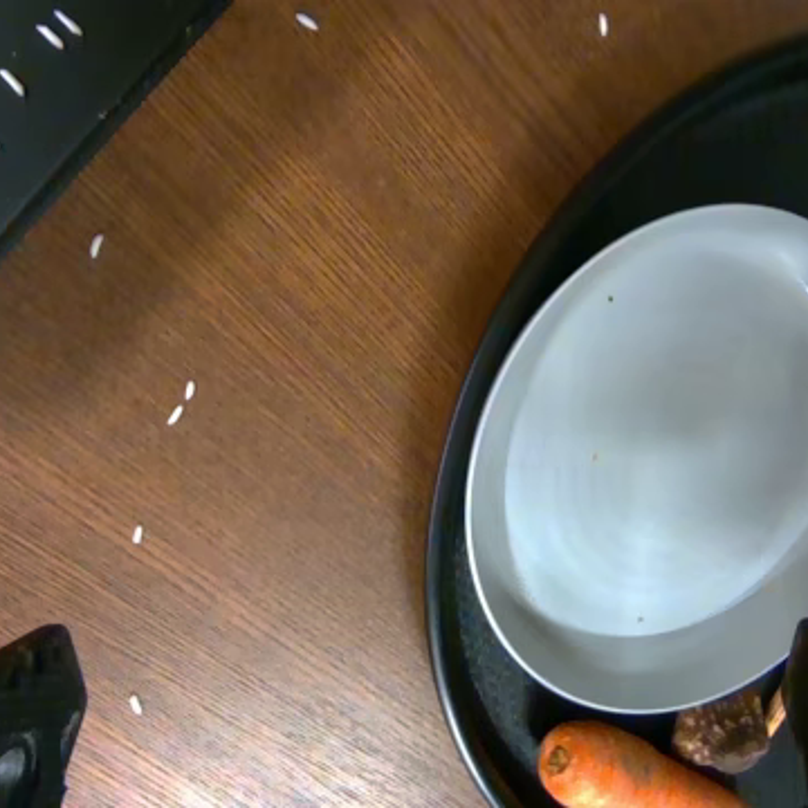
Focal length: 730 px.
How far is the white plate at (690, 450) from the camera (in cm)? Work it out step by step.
Actual size ≈ 19.0 cm
Edges: (568, 696), (805, 220)
Apparent size = sqrt((805 - 568)^2 + (696 - 220)^2) = 532 px
Distance = focal length * actual size / apparent size = 730 * 19.0 / 532 = 26.1 cm
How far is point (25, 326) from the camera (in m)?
0.199
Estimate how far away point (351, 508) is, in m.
0.243
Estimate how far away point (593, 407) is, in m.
0.258
